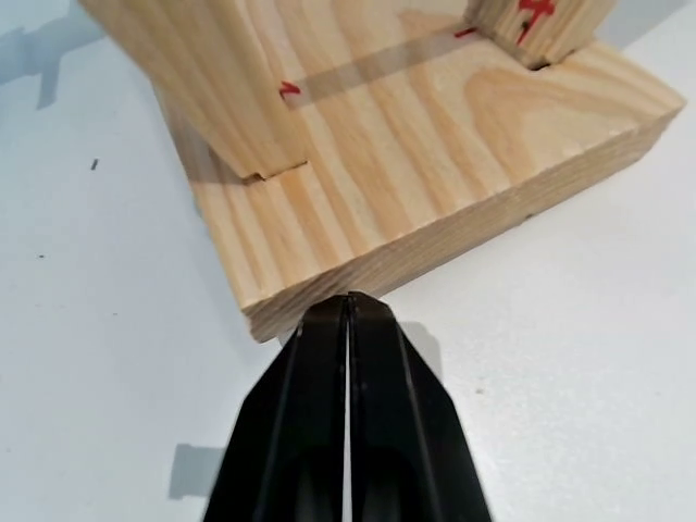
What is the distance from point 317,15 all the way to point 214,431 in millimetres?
162

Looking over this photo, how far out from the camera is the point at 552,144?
0.329 feet

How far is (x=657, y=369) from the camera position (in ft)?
0.32

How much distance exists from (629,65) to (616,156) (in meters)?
0.03

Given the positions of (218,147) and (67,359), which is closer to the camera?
(218,147)

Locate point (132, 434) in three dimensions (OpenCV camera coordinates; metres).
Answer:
(-0.076, 0.054, 0.116)

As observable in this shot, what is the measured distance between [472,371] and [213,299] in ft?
0.32

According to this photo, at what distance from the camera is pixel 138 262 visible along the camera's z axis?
5.53 inches

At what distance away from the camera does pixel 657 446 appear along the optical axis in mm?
90

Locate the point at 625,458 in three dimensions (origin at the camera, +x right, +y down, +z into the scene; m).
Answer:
(0.077, 0.050, 0.091)

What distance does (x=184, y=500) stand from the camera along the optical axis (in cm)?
10.4

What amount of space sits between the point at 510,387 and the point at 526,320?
23mm

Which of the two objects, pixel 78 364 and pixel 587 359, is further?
pixel 78 364

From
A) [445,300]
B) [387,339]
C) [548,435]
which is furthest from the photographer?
[445,300]

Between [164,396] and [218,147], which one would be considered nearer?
[218,147]

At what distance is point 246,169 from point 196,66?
0.03 metres

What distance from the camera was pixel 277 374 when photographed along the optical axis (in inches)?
2.68

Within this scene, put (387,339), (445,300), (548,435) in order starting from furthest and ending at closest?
1. (445,300)
2. (548,435)
3. (387,339)

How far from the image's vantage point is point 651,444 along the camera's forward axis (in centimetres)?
9.1

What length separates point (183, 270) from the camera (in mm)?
136

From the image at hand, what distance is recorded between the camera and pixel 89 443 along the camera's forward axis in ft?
0.38

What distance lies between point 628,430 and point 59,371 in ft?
0.64

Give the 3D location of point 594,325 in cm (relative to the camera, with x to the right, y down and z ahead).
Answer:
(7.8, 1.5, 10.4)
